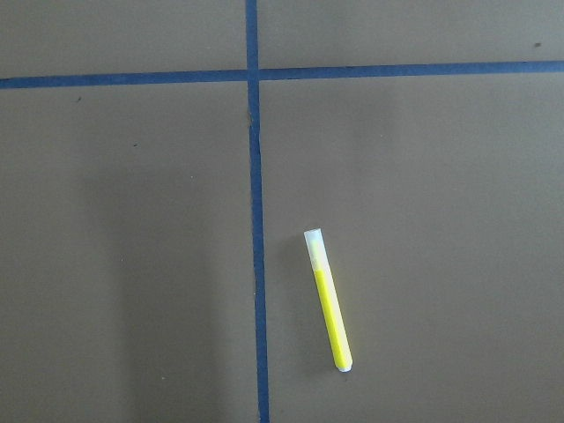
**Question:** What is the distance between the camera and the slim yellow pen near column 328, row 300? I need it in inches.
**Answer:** 14.5 in

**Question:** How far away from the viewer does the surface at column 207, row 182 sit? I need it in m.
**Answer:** 0.373 m

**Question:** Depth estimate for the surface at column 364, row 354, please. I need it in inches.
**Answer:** 14.9 in

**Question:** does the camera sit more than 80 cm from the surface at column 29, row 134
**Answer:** no

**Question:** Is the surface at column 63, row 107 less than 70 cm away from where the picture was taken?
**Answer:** yes

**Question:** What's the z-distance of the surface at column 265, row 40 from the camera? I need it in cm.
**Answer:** 36.8 cm

